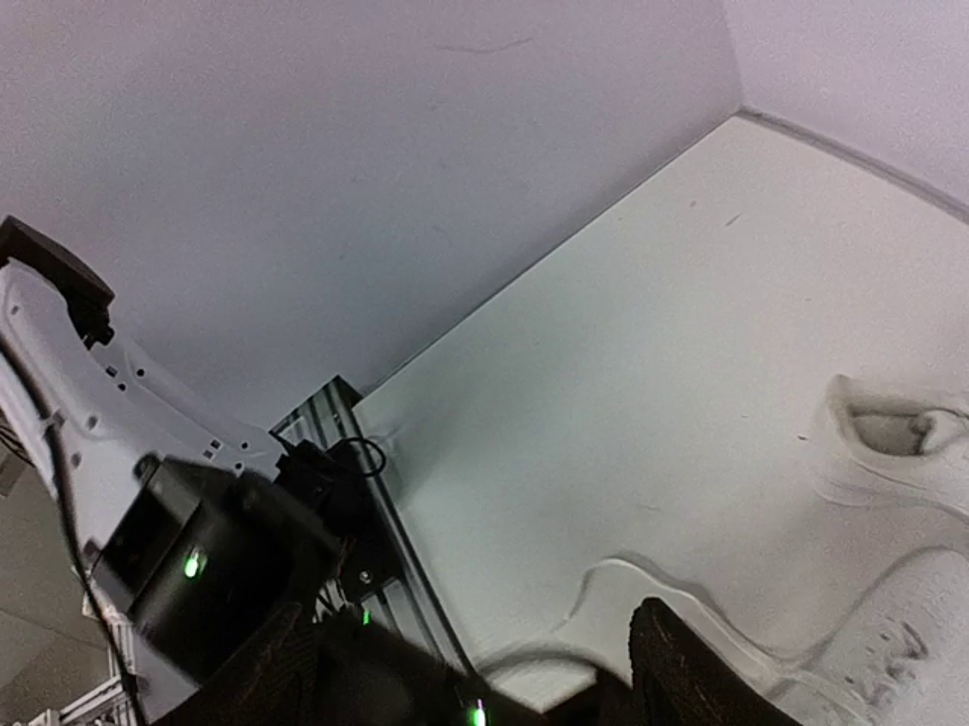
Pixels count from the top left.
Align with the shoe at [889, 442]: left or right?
right
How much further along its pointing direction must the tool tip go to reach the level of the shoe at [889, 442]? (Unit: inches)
~6.7 in
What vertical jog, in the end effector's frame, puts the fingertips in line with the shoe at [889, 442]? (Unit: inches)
down by 3.5 in
